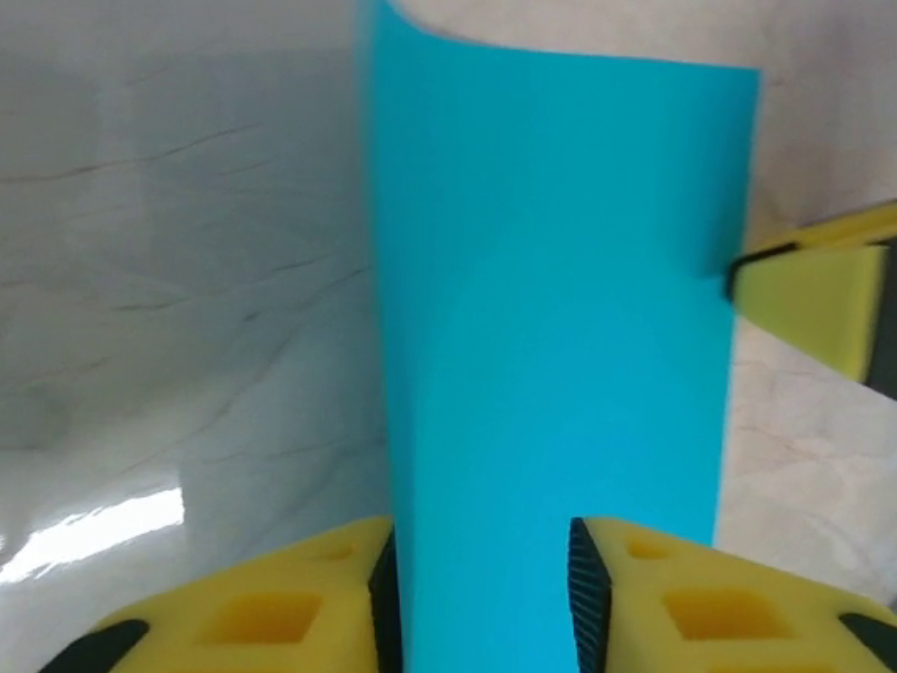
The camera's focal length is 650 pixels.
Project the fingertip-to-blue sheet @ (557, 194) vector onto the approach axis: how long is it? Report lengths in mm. 85
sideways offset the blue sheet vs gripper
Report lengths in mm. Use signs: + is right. 17
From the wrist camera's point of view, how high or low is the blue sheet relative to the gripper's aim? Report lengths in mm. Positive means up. 27
